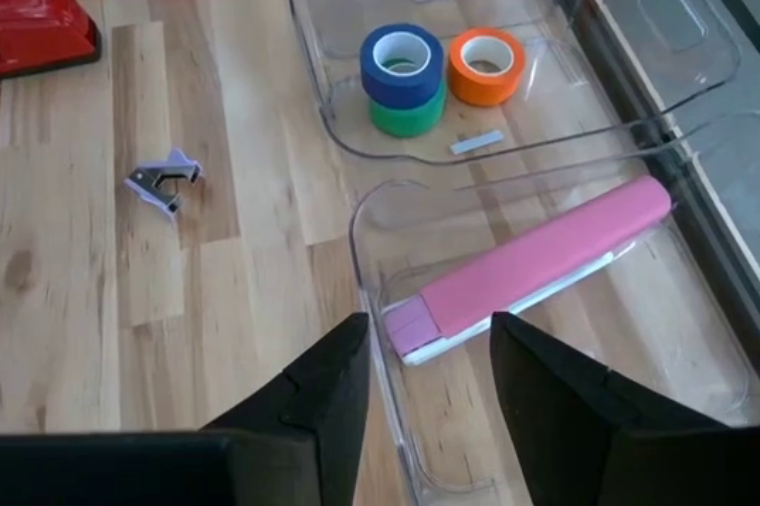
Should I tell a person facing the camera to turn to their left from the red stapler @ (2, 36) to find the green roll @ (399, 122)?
yes
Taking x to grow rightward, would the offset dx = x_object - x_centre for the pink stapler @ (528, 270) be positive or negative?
positive
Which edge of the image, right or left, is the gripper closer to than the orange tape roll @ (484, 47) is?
left
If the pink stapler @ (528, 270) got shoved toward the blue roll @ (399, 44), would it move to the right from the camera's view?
no
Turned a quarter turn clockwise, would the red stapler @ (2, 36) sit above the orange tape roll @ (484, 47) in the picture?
yes
